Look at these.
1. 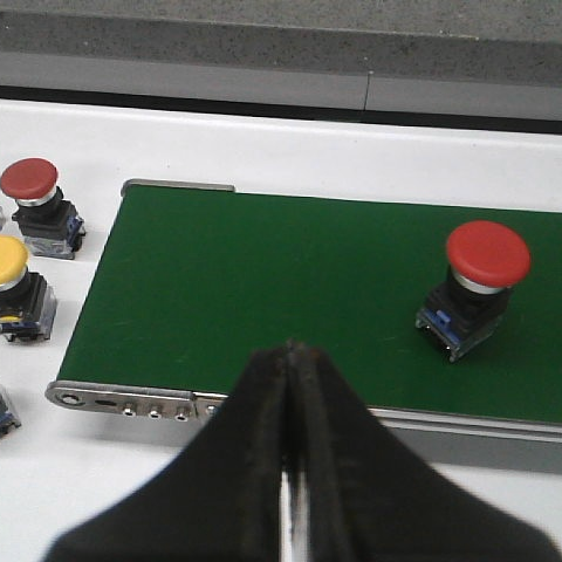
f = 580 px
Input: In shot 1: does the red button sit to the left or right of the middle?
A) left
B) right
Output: B
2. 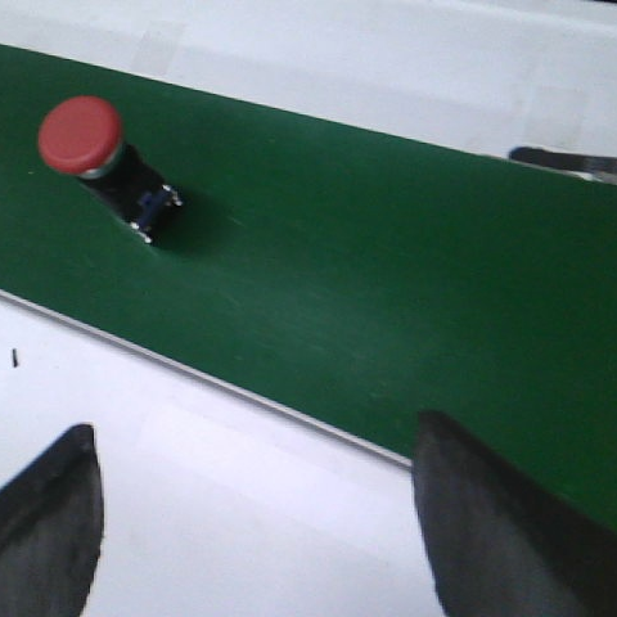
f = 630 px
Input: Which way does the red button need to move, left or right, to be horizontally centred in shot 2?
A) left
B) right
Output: B
